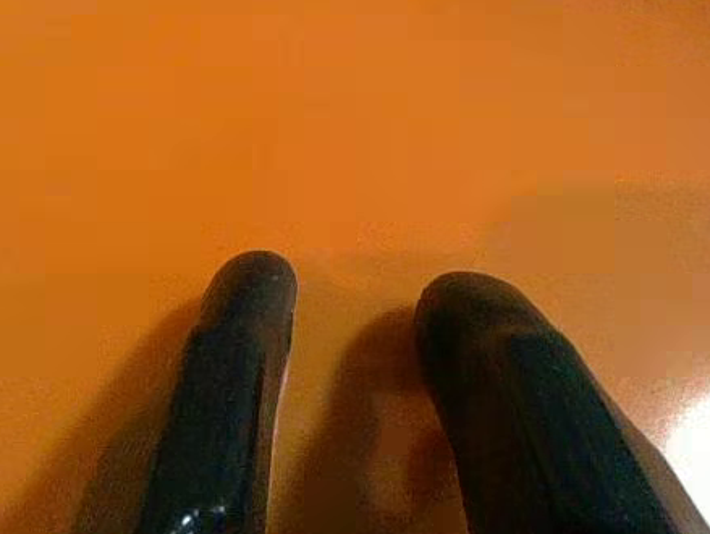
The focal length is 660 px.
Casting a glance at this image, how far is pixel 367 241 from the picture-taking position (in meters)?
0.11

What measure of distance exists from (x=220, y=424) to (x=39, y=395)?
47mm

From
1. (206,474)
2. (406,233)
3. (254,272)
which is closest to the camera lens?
(206,474)

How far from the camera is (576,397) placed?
67 millimetres

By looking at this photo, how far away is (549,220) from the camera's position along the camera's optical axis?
118 mm

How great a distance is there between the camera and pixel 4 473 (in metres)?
0.09

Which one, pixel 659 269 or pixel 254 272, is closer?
pixel 254 272

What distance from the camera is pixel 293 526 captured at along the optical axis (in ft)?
0.30

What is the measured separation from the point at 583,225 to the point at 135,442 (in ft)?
0.28

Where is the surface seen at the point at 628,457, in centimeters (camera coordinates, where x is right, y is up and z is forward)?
(2.5, -1.8, 6.3)

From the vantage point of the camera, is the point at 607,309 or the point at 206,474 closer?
the point at 206,474

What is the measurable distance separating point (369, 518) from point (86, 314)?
0.171 ft

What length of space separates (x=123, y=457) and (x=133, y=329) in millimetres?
41

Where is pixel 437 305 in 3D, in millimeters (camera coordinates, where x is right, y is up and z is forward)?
(11, -5, 91)

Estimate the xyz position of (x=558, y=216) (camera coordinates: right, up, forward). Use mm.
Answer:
(36, 9, 118)

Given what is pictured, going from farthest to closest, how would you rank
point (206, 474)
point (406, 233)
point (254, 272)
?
1. point (406, 233)
2. point (254, 272)
3. point (206, 474)

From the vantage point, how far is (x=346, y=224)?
4.48 inches

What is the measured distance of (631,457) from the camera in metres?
0.06

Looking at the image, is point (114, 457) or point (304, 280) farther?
point (304, 280)

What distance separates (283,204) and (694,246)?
2.80 inches

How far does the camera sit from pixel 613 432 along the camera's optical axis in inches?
2.54

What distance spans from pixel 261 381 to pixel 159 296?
0.04m

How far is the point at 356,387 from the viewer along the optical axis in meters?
0.10
